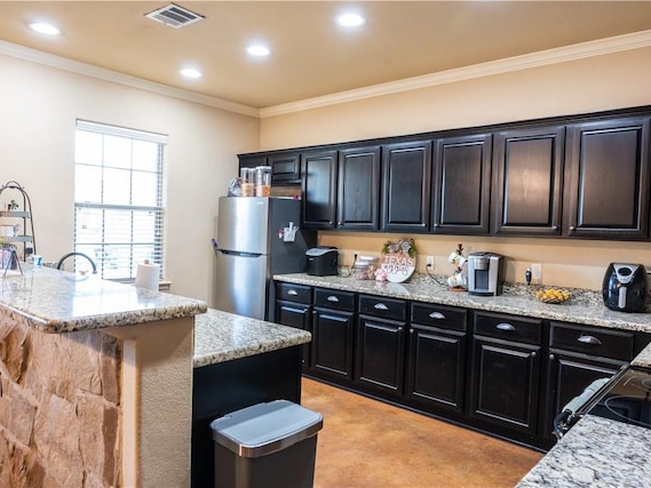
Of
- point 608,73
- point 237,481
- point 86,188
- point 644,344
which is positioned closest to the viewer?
point 237,481

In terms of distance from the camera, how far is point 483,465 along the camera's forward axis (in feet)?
9.66

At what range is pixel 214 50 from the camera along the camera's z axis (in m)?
3.69

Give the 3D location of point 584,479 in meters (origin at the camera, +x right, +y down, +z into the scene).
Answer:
(0.50, 0.45, 0.94)

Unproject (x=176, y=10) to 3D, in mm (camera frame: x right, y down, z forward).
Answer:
(-921, -1445, 2982)

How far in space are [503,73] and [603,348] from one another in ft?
7.18

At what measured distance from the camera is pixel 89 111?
4.15 m

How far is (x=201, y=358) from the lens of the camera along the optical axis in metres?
1.60

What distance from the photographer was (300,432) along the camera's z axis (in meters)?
1.62

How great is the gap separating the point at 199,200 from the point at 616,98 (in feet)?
12.3

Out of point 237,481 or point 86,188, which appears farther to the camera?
point 86,188

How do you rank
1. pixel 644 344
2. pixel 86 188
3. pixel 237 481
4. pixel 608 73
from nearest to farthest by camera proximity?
pixel 237 481
pixel 644 344
pixel 608 73
pixel 86 188

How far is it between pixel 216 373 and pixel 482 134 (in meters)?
2.80

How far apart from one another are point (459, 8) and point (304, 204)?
2.40 m

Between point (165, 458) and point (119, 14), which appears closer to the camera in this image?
point (165, 458)

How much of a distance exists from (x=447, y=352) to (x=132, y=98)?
11.6 ft

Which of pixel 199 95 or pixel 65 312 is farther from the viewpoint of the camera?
pixel 199 95

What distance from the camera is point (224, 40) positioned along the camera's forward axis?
3478mm

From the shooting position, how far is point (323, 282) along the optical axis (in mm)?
4274

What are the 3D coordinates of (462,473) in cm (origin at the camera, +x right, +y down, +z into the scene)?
(80, 134, 284)

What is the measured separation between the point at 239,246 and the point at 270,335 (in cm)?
289

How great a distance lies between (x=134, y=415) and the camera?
54.7 inches

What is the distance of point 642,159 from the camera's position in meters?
3.01
